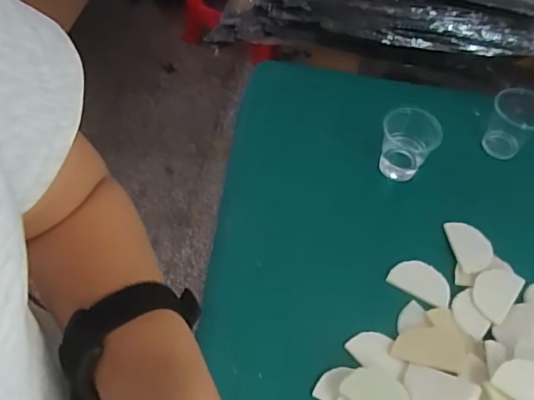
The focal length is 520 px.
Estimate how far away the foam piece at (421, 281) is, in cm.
57.8
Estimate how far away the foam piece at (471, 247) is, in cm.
60.2
